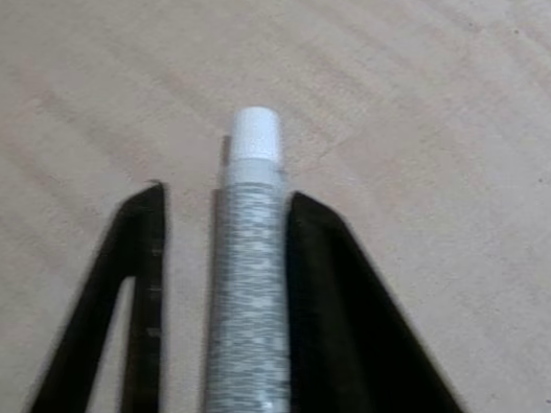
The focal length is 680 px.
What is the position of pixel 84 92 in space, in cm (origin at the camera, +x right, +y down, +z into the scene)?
(-3.8, -2.3, 13.1)

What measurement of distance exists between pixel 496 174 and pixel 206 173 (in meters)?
0.053

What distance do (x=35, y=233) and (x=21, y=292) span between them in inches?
0.44

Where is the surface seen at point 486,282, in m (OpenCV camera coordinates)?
(0.036, 0.013, 0.125)

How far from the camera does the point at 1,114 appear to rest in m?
0.127

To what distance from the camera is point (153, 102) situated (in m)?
0.132

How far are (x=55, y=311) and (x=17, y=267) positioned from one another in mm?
11

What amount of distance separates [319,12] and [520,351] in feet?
0.240

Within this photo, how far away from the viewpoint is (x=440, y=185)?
5.11 inches

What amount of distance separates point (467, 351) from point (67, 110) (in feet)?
0.278

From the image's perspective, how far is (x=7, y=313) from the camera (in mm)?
114

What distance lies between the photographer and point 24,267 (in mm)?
118

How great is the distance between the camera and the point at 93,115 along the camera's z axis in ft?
0.425

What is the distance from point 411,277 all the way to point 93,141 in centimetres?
6.3

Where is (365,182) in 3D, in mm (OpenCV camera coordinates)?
(16, -4, 128)

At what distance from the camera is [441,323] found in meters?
0.121

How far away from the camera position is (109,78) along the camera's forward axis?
0.436ft

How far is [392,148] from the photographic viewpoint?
131mm
